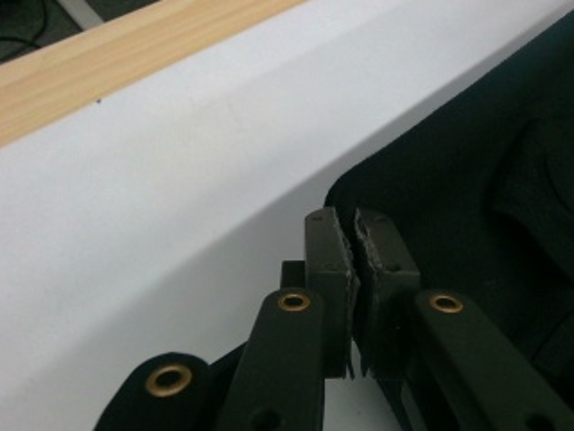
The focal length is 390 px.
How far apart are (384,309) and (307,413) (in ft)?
0.12

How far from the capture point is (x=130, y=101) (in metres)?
0.27

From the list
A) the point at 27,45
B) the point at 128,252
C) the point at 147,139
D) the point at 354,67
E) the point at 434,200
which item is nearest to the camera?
the point at 434,200

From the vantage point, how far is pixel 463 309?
0.225 ft

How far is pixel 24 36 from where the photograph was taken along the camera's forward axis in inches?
50.07

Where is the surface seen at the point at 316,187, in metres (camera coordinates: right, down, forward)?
(0.019, -0.017, 0.242)

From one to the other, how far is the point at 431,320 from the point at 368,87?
247mm

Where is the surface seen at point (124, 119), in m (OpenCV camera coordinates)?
(-0.107, -0.064, 0.262)

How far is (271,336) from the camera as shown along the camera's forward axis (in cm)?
6.4

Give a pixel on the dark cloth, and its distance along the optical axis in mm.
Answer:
(558, 180), 185 mm

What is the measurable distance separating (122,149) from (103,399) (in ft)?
0.47

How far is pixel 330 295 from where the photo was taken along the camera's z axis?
8.4 cm

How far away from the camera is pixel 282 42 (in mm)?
302

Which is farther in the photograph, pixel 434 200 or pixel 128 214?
pixel 128 214

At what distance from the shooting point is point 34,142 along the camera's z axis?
0.823ft

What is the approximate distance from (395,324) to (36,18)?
1.63 meters

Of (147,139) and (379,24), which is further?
(379,24)

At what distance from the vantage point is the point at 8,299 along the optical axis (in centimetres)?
20.6
